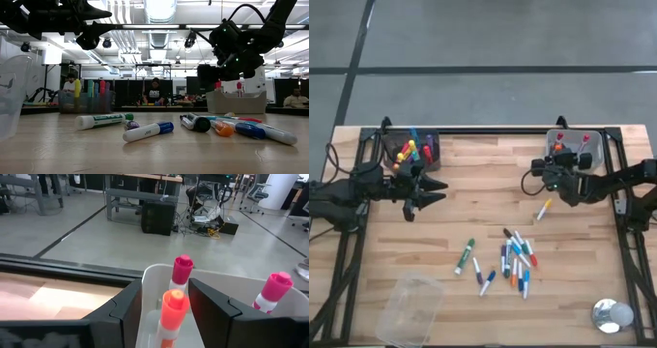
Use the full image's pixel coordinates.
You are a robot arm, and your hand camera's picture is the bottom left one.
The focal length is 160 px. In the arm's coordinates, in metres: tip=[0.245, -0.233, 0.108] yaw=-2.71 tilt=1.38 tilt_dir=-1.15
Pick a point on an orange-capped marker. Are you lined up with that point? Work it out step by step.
Orange-capped marker: pixel (175, 304)
Going straight down, the gripper lands at: (168, 286)
Offset right in the image ≈ 0.004 m
Offset up in the image ≈ -0.014 m
Image right, in the arm's axes = (cos(yaw), sin(yaw)) = (cos(-2.71), sin(-2.71)) = (-0.908, -0.418)
Image up, in the arm's axes = (-sin(yaw), cos(yaw)) = (0.418, -0.908)
Move = offset right × image right + offset up × image up = 0.004 × (-0.908, -0.418) + (-0.014) × (0.418, -0.908) = (-0.009, 0.011) m
Goal = tip + move = (0.245, -0.233) + (-0.009, 0.011) = (0.236, -0.222) m
Distance to move = √((-0.009)² + 0.011²) = 0.014 m
Lined up (within 0.02 m)? 0.014 < 0.02, so yes
